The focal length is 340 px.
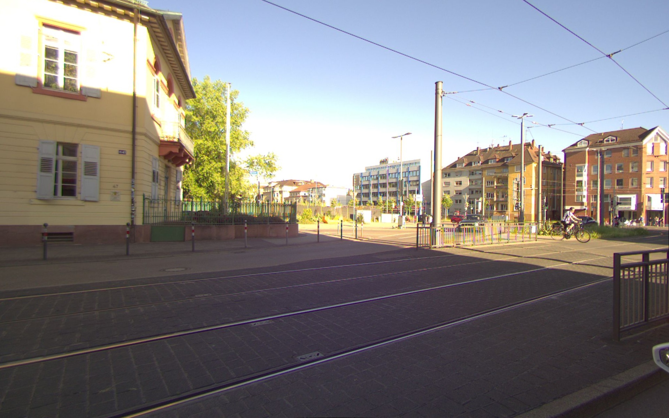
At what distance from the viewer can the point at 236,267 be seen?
8.06m

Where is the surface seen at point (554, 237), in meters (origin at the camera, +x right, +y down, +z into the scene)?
(11.82, 1.38, 18.68)

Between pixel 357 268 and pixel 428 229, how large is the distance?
18.6 ft

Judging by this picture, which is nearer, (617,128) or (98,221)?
(98,221)

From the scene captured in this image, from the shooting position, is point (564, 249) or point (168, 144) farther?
point (168, 144)

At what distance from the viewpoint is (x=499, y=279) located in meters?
7.13

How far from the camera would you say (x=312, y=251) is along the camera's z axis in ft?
39.1

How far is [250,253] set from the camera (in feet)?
36.4

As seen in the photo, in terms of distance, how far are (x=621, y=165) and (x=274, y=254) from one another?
89877mm

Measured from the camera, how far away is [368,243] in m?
14.6

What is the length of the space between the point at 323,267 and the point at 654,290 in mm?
5853

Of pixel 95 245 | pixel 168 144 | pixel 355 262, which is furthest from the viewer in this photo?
pixel 168 144

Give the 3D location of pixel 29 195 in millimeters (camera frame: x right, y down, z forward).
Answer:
(-10878, -551, 12134)

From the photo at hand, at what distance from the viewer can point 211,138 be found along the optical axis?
50.9 m

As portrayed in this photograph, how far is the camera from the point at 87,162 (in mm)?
12925

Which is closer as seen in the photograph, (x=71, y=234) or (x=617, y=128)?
(x=71, y=234)

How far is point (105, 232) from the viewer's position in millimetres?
13276

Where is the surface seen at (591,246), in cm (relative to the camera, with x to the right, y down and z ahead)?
(1047, 138, 1410)

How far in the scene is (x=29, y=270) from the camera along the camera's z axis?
7.85 metres

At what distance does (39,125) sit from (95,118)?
67.2 inches

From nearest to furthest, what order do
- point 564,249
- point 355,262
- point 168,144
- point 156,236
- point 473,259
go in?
point 355,262
point 473,259
point 564,249
point 156,236
point 168,144

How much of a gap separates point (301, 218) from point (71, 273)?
36643 millimetres

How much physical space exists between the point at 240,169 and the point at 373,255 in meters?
51.5
